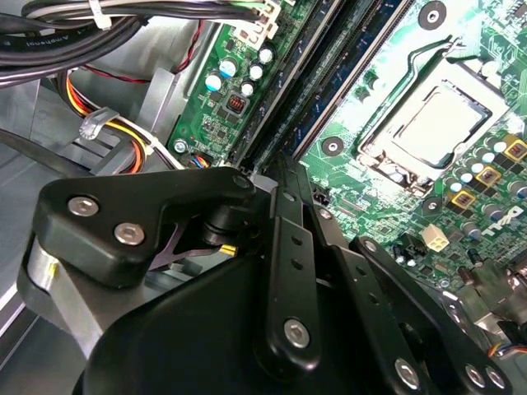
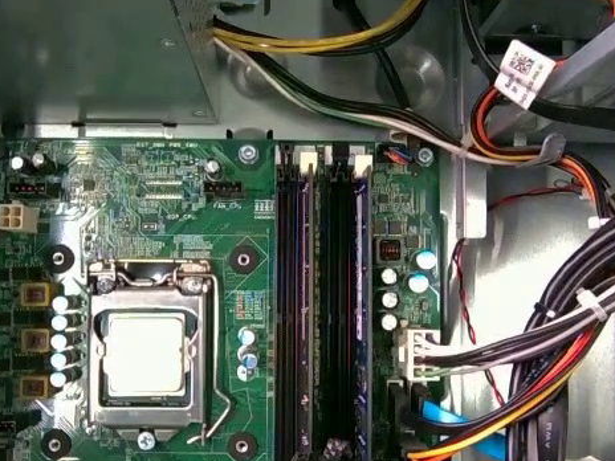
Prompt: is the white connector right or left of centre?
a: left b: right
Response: a: left

